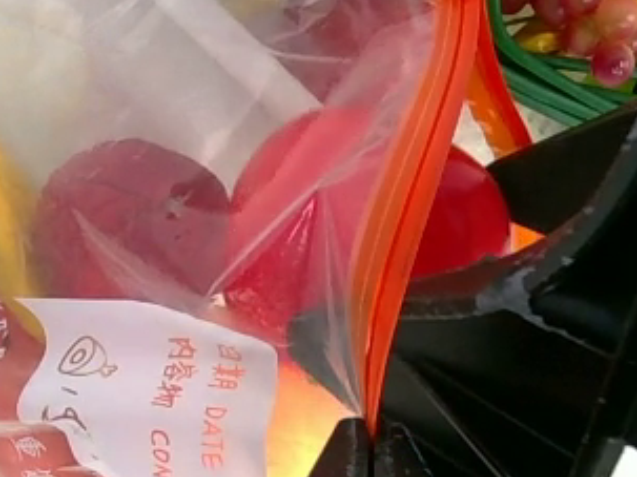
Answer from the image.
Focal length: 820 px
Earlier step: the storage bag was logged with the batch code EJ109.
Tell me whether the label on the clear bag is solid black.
No, the label is white with reddish printing.
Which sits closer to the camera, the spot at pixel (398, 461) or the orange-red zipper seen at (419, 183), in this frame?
The spot at pixel (398, 461) sits closer.
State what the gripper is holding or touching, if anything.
The black gripper appears to be touching the clear plastic bag near its orange-red zip edge.
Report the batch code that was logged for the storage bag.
The batch code logged for the storage bag was EJ109.
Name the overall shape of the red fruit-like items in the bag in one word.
Round
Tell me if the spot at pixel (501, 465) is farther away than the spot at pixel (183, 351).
no
